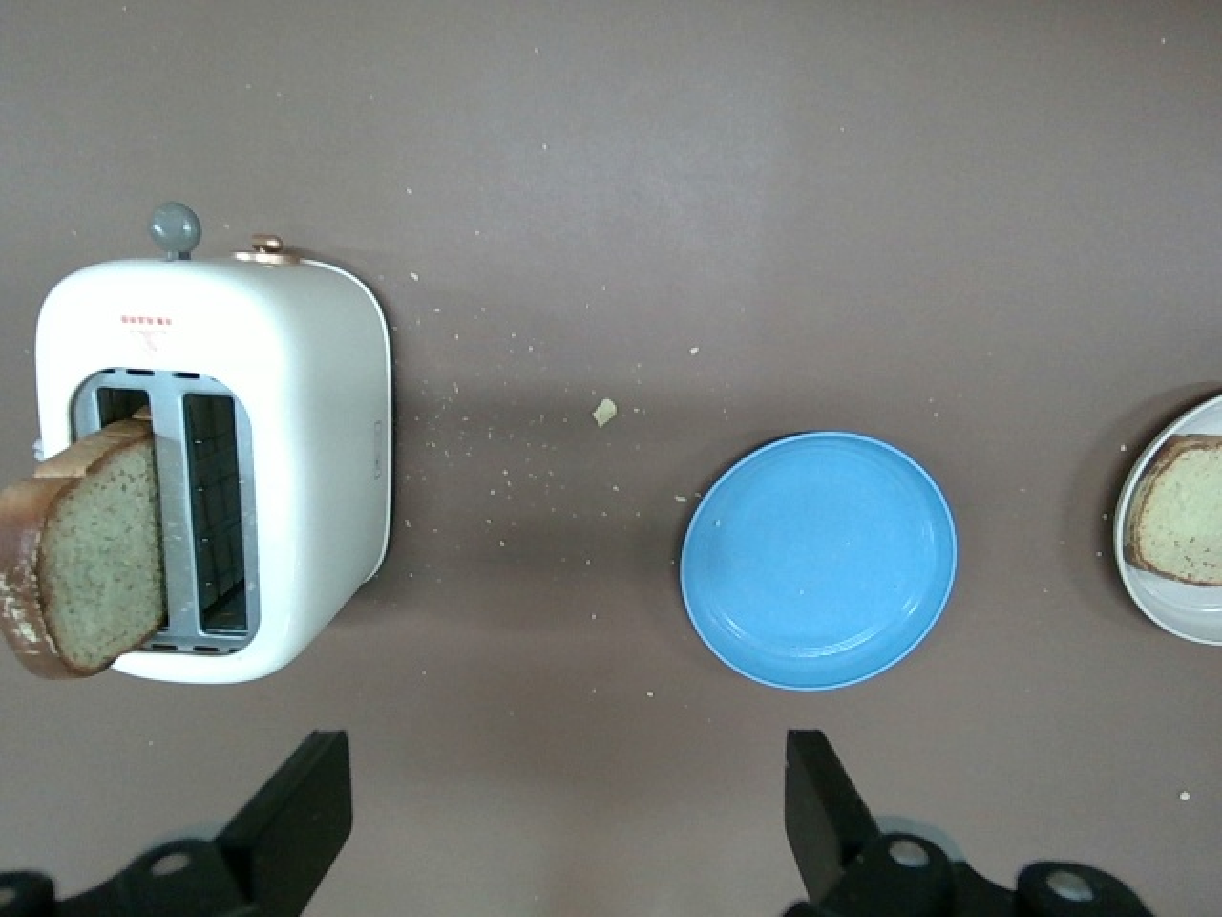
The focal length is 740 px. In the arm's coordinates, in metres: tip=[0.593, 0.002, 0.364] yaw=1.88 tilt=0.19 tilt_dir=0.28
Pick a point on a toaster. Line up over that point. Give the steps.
Toaster: at (289, 478)
Where the gripper would land: (604, 412)
Error right in the picture: about -0.153 m
Error up in the picture: about 0.003 m
Picture right, in the arm's axes = (cos(yaw), sin(yaw)) = (cos(1.88), sin(1.88)) = (-0.304, 0.953)
Picture up, in the arm's axes = (-sin(yaw), cos(yaw)) = (-0.953, -0.304)
Move = error right * picture right + error up * picture up = -0.153 * (-0.304, 0.953) + 0.003 * (-0.953, -0.304) = (0.044, -0.147) m
New position = tip + move = (0.593, 0.002) + (0.044, -0.147) = (0.637, -0.145) m
Length of the move = sqrt(0.044^2 + (-0.147)^2) = 0.153 m
Lined up to begin with (within 0.02 m)? 0.153 >= 0.02, so no
